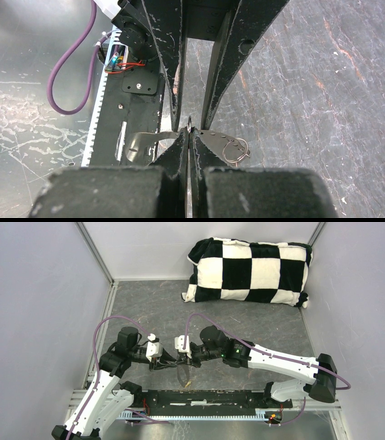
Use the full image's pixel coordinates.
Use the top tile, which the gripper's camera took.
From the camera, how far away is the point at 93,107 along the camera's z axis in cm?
37.8

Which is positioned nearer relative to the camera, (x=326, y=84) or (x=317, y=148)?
(x=317, y=148)

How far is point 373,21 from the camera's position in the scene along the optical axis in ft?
1.579

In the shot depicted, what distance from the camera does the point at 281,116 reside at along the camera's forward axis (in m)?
0.397

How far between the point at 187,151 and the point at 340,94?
45.5cm

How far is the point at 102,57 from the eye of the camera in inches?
16.21

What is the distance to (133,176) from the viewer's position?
0.107 ft

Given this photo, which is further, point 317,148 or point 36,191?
point 317,148

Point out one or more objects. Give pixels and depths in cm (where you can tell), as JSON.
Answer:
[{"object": "small split ring", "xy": [236, 150]}, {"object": "flat perforated metal strip", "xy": [213, 136], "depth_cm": 16.5}, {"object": "keyring", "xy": [189, 122]}]

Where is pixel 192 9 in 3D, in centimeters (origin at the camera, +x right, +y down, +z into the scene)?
(0.0, -6.2, 12.2)

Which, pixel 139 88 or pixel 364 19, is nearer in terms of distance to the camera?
pixel 139 88

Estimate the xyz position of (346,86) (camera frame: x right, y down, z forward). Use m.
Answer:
(0.339, -0.051, 0.425)

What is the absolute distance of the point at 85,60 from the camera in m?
0.407

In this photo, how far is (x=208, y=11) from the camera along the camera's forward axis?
0.121m

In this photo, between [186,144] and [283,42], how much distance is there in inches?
17.25

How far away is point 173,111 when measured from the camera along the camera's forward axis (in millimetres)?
143

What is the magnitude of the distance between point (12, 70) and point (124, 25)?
277 mm

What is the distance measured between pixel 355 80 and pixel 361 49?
8.6 cm
